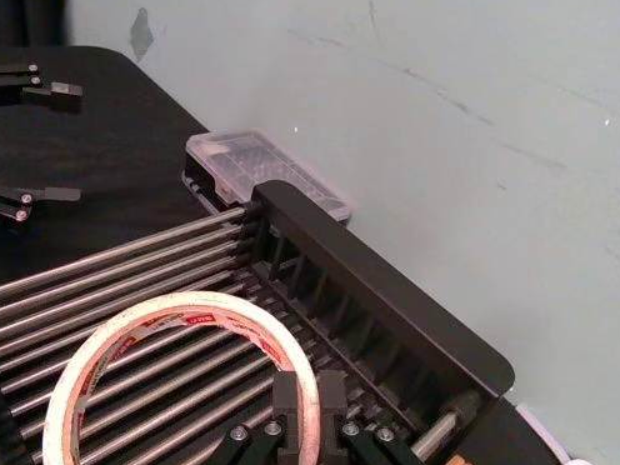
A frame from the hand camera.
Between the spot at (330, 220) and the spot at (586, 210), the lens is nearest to the spot at (586, 210).
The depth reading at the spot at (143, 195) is 47.5 centimetres.
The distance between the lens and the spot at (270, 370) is 33.7 centimetres.
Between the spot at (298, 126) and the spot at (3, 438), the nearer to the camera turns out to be the spot at (3, 438).
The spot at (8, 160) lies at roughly 46.7 centimetres from the camera.
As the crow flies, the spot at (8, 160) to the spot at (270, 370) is 34.0 centimetres.
